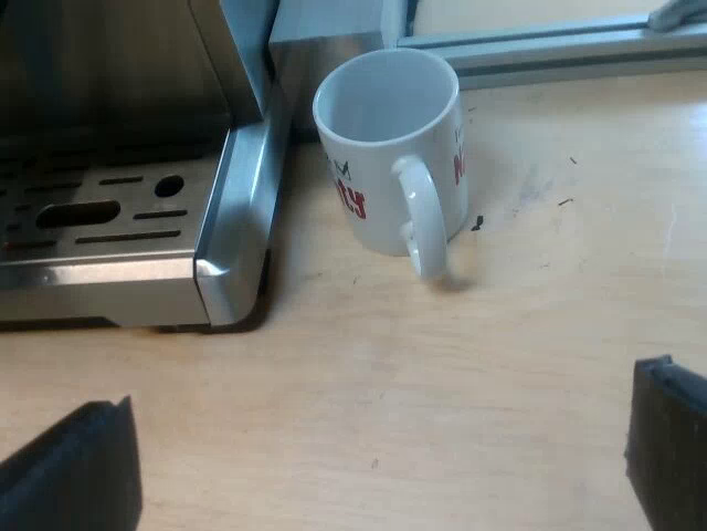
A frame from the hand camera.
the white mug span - 12.2 cm
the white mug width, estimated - 7.7 cm
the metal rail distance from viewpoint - 48.3 cm
